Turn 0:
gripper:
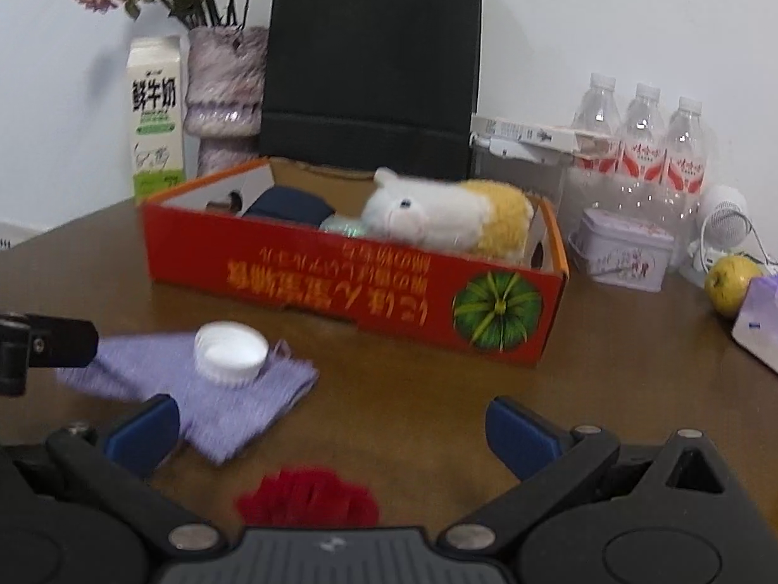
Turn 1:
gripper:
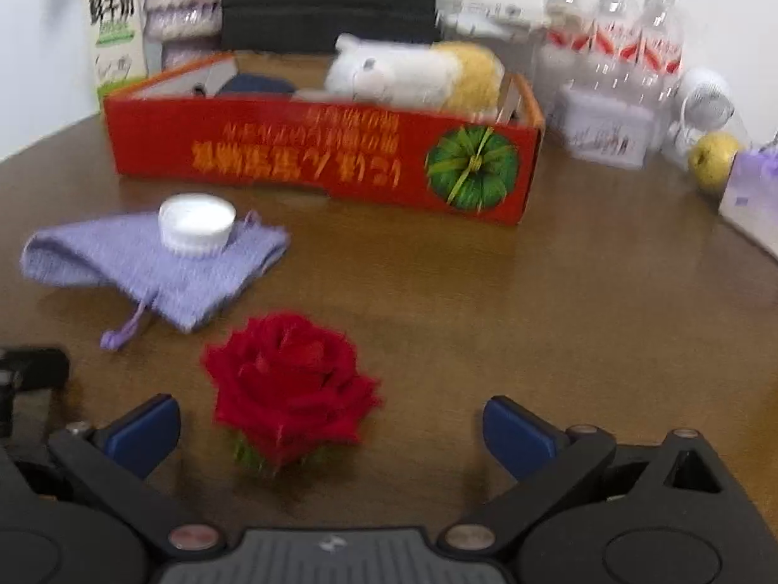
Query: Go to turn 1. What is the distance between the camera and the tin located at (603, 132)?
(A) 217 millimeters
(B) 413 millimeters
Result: B
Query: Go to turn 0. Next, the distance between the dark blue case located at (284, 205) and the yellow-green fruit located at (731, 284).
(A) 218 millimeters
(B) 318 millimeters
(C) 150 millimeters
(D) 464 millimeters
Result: D
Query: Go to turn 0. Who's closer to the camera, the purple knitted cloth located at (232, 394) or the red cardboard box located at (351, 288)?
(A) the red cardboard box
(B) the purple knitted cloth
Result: B
